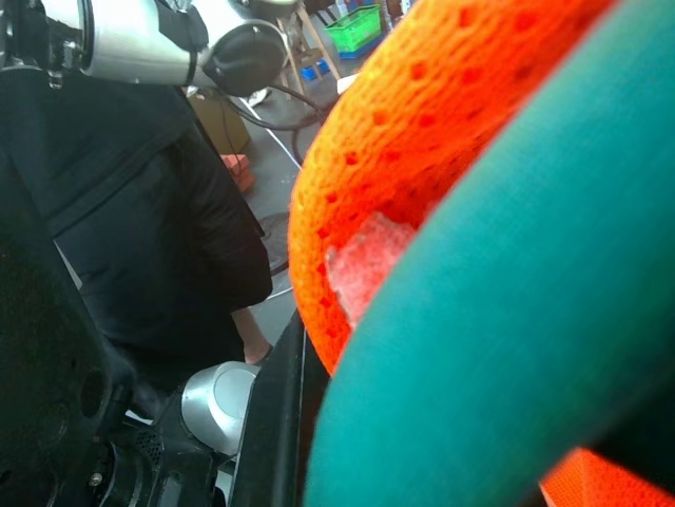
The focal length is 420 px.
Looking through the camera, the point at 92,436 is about 9.7 in away.
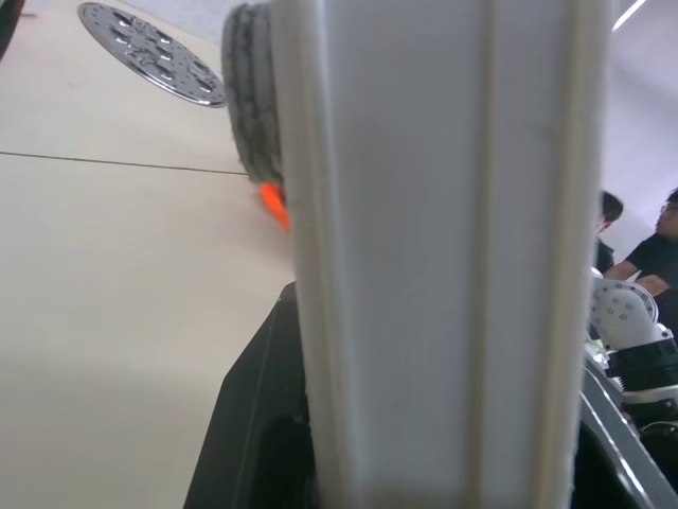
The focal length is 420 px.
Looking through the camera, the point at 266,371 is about 2.6 in away.
